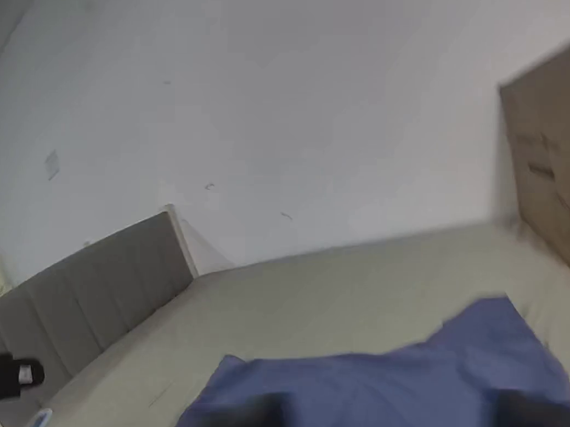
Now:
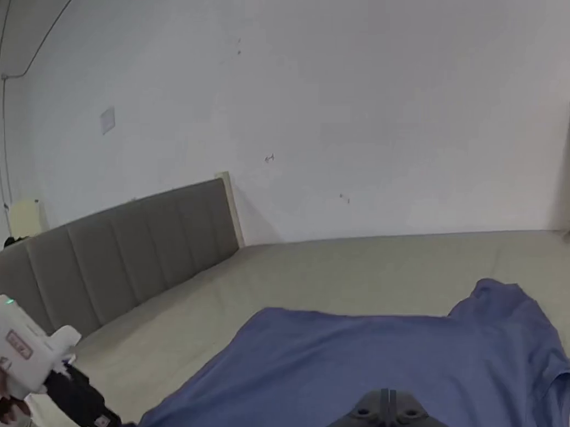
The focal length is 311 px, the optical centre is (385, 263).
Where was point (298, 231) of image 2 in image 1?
[247, 254]
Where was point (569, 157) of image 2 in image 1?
[502, 144]
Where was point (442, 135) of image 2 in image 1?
[372, 140]
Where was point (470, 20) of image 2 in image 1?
[389, 21]
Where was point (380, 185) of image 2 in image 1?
[318, 198]
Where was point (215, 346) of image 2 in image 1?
[176, 385]
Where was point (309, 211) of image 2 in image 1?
[254, 233]
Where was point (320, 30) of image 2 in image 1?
[242, 51]
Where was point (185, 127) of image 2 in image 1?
[125, 165]
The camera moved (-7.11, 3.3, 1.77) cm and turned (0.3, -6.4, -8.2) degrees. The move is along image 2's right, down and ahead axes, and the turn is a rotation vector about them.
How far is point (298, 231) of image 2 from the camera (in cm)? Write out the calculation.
Match in image 1: (247, 254)
Lens distortion: too large to triangulate
Depth by eye ~ 139.0 cm
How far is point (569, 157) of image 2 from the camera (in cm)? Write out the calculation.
Match in image 1: (502, 144)
Lens distortion: too large to triangulate
Depth by eye ~ 99.0 cm
